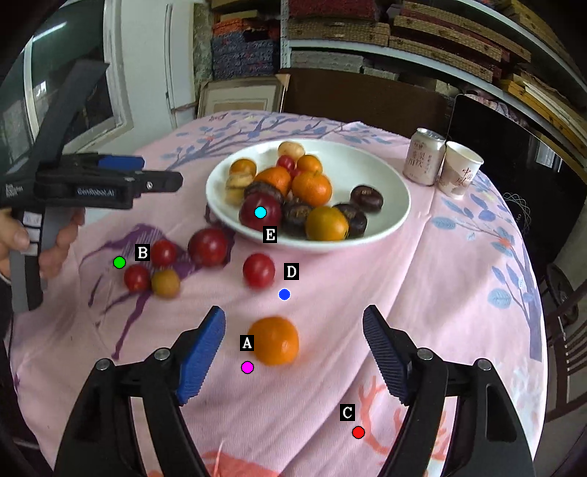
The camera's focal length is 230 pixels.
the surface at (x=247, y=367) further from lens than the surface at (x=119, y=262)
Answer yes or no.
No
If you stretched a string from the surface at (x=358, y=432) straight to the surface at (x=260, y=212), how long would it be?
Approx. 195 millimeters
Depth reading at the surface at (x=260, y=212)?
Approx. 198 millimeters
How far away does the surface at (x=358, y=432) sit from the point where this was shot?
Approx. 114 millimeters
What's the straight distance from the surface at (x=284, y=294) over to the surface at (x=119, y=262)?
Approx. 205 millimeters
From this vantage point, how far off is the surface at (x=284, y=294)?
Approx. 194 millimeters
